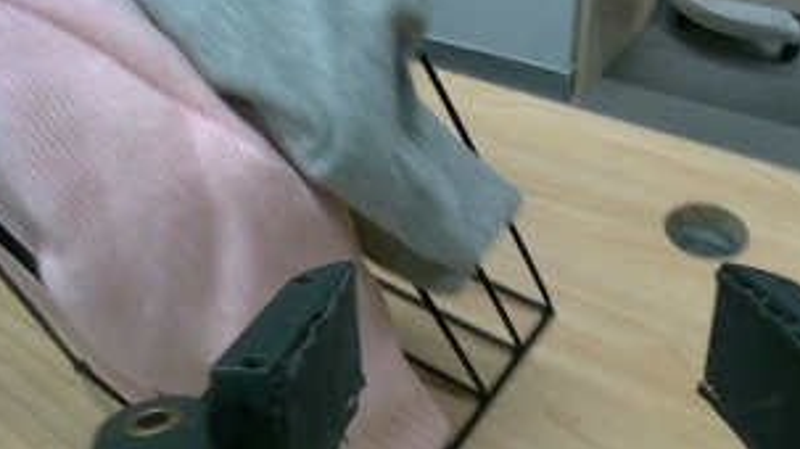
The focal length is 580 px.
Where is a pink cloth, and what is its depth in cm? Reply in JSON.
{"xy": [170, 220], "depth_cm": 13.9}
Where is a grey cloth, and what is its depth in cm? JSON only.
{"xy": [294, 19], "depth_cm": 15.1}
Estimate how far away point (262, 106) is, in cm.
14.5
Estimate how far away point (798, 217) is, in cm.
35.1
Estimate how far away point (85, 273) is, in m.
0.137
